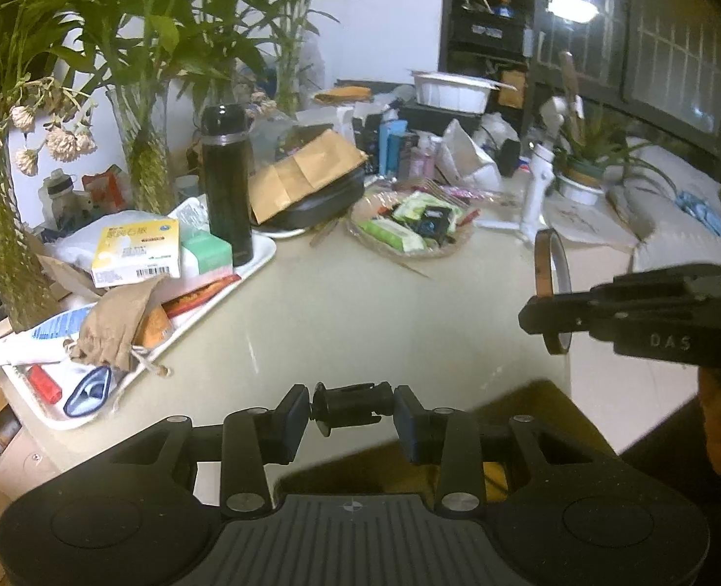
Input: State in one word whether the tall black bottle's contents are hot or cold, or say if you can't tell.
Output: Unknown
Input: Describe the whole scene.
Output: A pale table is cluttered with a white tray of small items, a black bottle, packets and paper bags, with leafy plants in glass vases on the left. A black gripper fills the bottom of the view, and another black device reaches in from the right near an upright ring. A potted plant and a barred window are in the background.
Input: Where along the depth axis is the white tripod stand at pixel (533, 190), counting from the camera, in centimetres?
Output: From the lens, the white tripod stand at pixel (533, 190) is about 61.0cm away.
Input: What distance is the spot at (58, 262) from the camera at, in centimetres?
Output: The spot at (58, 262) is at a depth of 34.5cm.
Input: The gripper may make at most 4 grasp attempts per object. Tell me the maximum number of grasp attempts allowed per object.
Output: At most 4 grasp attempts are allowed per object.
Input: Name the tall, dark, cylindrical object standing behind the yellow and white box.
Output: A black thermos or bottle.
